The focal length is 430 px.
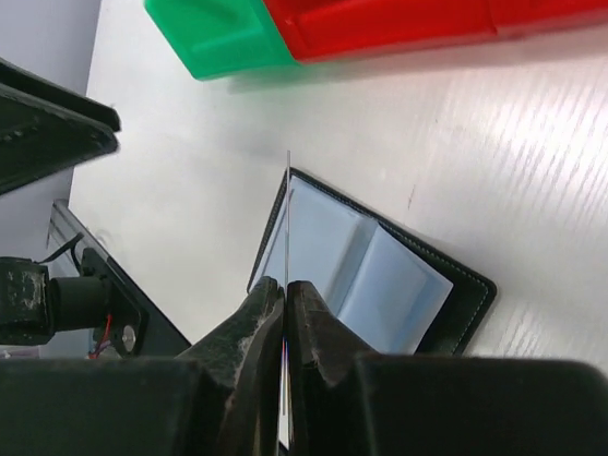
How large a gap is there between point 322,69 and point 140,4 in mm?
336

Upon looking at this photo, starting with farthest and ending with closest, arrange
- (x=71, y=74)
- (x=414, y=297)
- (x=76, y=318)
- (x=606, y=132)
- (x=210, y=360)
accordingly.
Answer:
(x=71, y=74) → (x=76, y=318) → (x=414, y=297) → (x=606, y=132) → (x=210, y=360)

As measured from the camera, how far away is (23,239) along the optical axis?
69.8cm

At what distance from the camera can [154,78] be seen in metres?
0.462

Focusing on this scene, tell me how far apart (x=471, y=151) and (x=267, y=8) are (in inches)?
5.40

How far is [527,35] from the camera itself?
0.197 meters

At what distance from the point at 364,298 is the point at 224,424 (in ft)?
0.658

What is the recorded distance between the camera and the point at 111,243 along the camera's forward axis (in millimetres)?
528

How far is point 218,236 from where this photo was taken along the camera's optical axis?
1.185 ft

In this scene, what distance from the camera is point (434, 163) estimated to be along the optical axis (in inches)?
8.89

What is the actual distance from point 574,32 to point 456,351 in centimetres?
15.0

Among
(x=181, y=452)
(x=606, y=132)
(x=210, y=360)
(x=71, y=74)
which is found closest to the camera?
(x=181, y=452)

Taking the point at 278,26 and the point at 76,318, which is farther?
the point at 76,318

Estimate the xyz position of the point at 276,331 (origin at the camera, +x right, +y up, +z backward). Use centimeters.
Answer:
(-0.6, -2.3, -9.7)

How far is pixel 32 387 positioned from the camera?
0.031 meters

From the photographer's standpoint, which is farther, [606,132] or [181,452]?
[606,132]

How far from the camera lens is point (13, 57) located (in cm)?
60.6

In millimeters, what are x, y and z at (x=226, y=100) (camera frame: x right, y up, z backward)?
(-66, 108, -362)

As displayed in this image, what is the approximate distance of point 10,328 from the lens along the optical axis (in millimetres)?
412

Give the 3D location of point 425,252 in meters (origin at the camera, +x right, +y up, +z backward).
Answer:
(0.062, -0.013, -0.221)

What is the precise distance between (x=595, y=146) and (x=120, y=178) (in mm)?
483

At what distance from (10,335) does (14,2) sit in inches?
18.52

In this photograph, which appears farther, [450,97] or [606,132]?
[450,97]
